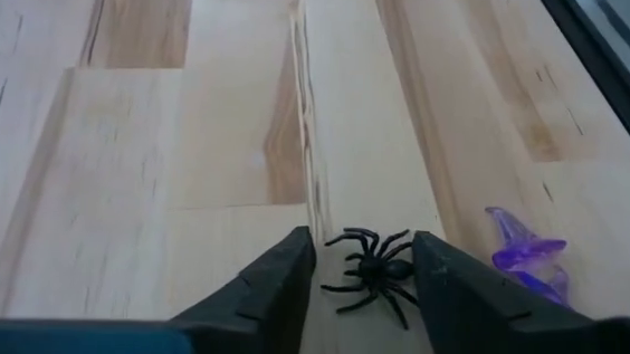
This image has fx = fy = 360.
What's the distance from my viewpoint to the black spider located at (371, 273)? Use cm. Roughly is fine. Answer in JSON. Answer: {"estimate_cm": 11}
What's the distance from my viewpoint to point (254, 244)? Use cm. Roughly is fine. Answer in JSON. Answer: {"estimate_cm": 12}
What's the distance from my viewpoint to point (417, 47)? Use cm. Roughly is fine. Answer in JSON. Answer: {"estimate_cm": 17}
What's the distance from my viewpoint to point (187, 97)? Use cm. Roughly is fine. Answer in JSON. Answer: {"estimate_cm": 15}
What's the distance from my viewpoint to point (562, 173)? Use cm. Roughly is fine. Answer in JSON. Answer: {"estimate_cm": 14}
